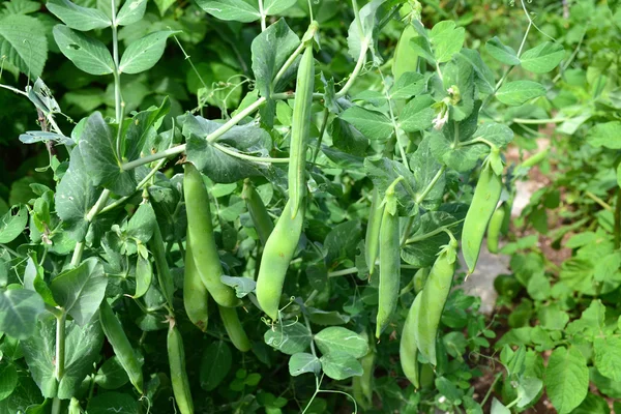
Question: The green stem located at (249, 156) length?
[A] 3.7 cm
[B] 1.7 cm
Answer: [A]

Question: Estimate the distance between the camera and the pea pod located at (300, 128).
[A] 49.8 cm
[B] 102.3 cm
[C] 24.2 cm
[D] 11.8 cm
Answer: [A]

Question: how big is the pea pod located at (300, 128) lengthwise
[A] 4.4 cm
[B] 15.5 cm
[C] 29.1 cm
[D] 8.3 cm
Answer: [D]

